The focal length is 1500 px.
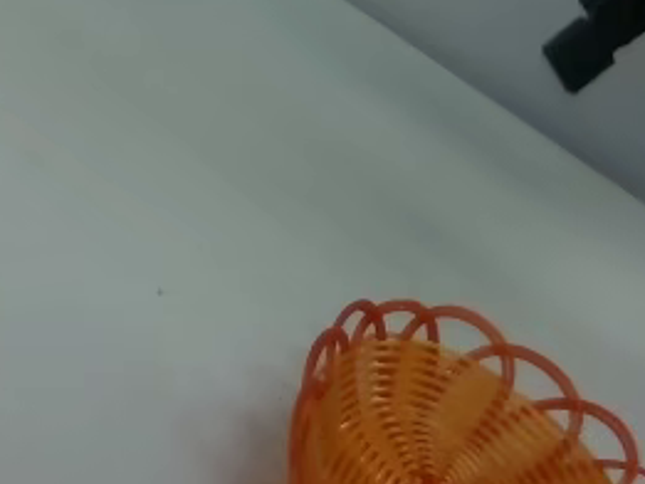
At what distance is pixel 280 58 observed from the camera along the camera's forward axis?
810mm

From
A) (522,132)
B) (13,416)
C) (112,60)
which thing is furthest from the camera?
(522,132)

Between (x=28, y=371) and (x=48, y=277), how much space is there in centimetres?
5.6

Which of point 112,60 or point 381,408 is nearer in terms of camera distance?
point 381,408

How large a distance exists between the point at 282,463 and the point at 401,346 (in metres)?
0.05

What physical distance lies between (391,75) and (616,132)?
14.8cm

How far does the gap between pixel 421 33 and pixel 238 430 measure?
511 mm

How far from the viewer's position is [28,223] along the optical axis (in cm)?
52.7

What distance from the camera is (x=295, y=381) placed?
541 millimetres

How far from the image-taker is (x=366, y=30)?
92.6 cm

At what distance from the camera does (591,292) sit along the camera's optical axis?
2.498 ft

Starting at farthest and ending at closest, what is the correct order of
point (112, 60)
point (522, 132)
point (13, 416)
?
1. point (522, 132)
2. point (112, 60)
3. point (13, 416)

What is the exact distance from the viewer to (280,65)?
0.80 meters

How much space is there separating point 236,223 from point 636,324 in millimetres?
238

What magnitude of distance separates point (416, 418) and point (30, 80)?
237 millimetres

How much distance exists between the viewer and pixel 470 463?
1.616 feet

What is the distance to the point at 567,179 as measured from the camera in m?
0.89

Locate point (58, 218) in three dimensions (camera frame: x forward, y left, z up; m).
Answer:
(0.541, 0.096, 0.008)

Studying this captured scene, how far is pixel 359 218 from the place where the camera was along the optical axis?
2.254 feet

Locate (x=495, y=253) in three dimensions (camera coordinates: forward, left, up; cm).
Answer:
(74.0, -8.2, -0.5)

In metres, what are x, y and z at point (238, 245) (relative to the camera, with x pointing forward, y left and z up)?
(0.603, 0.033, -0.002)

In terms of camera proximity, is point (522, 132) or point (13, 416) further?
point (522, 132)
